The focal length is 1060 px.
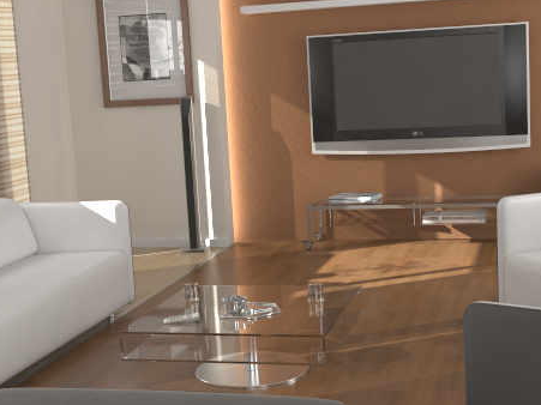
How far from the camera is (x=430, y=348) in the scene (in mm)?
5119

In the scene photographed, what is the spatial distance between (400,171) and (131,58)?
2219 mm

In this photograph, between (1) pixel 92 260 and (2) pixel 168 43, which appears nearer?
(1) pixel 92 260

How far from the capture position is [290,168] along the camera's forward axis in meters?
8.21

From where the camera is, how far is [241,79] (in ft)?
26.9

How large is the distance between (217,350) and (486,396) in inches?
64.0

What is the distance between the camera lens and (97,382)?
15.9 ft

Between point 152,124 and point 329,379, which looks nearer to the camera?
point 329,379

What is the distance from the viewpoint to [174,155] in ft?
26.8

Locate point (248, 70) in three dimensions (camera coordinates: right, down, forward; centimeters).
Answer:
(-17, -102, 819)

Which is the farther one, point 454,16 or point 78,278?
point 454,16

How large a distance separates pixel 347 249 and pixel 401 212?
1.91ft

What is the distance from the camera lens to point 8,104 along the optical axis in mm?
7354

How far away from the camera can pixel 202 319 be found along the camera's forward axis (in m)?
4.69

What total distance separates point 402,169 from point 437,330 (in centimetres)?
272

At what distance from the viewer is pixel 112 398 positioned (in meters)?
3.49

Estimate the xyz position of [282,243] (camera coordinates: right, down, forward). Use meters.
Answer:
(0.09, 0.32, 8.15)

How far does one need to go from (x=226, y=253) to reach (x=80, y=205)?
1957mm

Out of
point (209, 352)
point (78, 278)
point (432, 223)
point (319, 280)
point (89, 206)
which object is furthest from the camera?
point (432, 223)

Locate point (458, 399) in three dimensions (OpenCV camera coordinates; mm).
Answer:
(769, 807, 4351)

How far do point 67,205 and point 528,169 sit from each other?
3.46 meters

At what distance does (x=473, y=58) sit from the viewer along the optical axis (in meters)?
7.66

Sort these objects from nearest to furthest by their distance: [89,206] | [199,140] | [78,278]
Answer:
[78,278], [89,206], [199,140]
